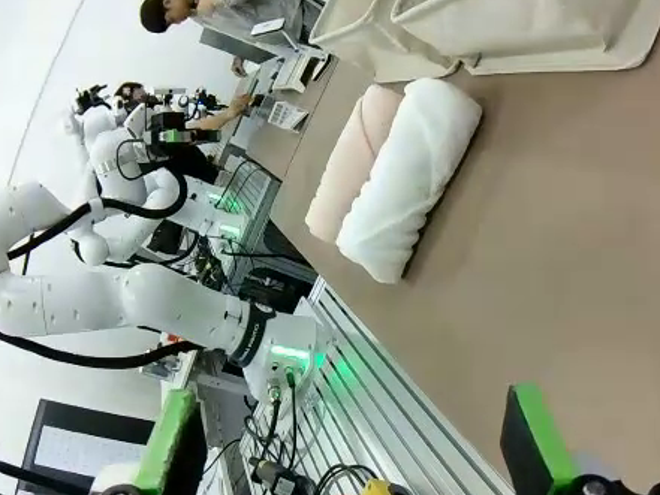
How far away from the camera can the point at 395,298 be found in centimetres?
58.2

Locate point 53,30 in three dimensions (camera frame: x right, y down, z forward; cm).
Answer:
(-277.7, -215.4, 463.4)

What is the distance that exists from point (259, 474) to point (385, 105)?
2.404 feet

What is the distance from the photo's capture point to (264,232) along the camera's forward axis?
2.136 metres

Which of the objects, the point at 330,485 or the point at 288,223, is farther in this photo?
the point at 288,223

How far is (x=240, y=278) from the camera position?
82.30 inches

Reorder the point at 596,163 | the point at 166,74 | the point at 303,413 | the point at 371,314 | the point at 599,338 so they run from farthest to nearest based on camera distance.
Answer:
1. the point at 166,74
2. the point at 303,413
3. the point at 371,314
4. the point at 596,163
5. the point at 599,338

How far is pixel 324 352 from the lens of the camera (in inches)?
40.59

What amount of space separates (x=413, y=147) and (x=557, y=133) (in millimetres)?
152

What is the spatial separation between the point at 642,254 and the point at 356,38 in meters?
0.497

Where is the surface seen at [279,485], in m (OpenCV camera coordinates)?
(-0.093, 0.416, 0.889)

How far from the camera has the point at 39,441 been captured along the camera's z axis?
1.105m

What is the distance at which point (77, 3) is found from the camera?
4686mm

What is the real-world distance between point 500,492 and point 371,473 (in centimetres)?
25.7

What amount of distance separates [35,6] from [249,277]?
4.385 metres

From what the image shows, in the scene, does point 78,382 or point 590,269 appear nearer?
point 590,269

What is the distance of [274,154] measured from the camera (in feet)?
7.745

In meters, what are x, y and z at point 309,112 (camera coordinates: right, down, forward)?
(-0.086, -0.529, 2.093)

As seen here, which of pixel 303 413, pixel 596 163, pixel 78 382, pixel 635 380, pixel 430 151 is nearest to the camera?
pixel 635 380

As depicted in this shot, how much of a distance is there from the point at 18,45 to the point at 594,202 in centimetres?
563.5

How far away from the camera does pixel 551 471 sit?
0.096 meters

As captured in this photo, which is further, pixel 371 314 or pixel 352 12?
pixel 352 12

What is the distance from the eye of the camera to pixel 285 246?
7.075 feet
